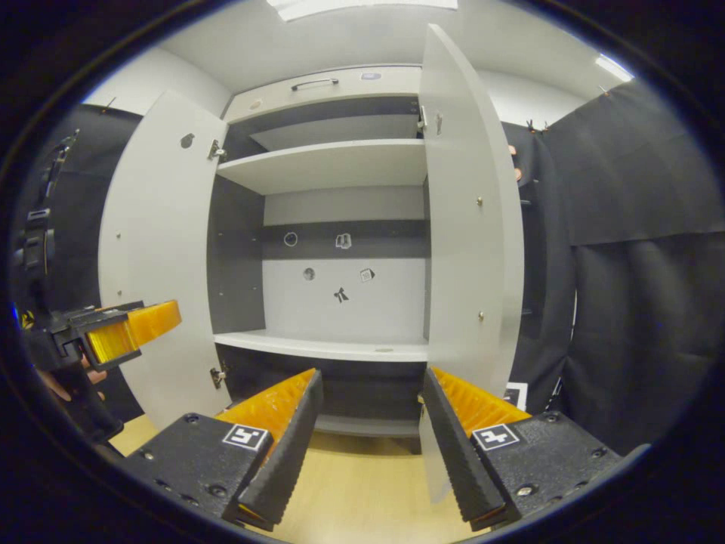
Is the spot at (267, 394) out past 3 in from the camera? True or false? true
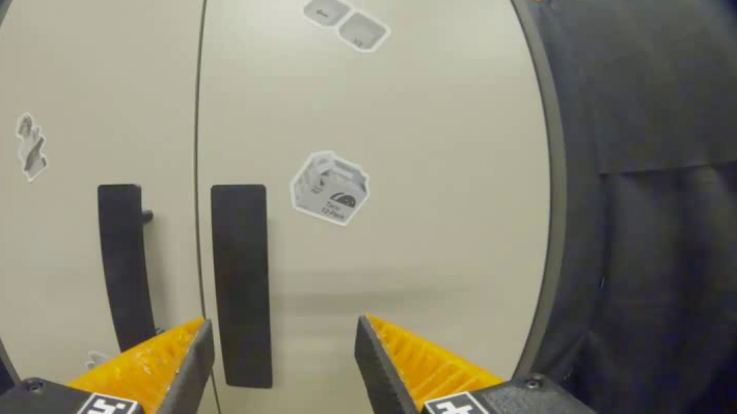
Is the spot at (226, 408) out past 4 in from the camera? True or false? true
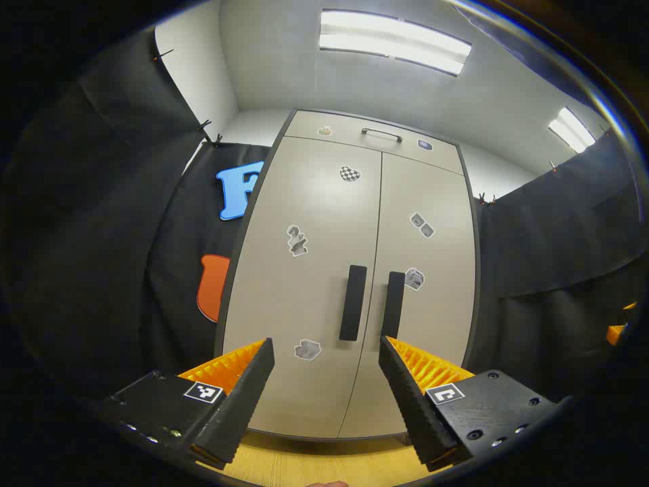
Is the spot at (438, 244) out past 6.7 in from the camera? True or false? true
